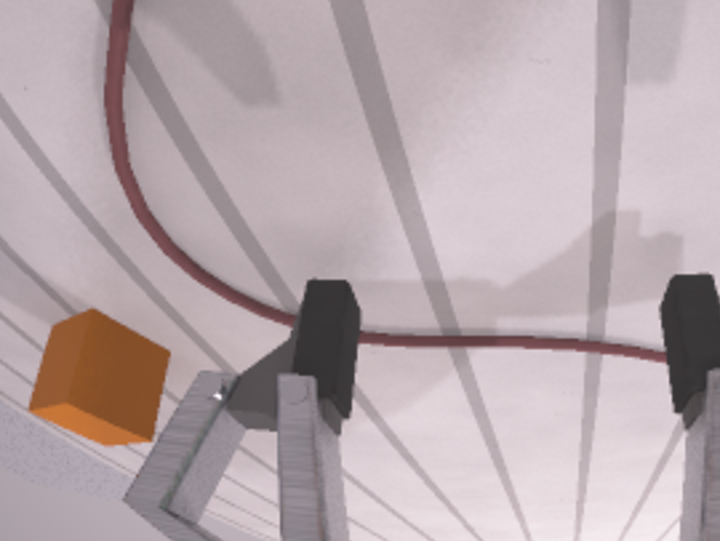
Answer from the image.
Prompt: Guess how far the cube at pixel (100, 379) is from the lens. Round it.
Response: 0.19 metres

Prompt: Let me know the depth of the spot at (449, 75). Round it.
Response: 0.10 metres

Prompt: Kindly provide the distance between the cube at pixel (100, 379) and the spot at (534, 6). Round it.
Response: 0.17 metres

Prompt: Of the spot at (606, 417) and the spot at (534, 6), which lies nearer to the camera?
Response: The spot at (534, 6)

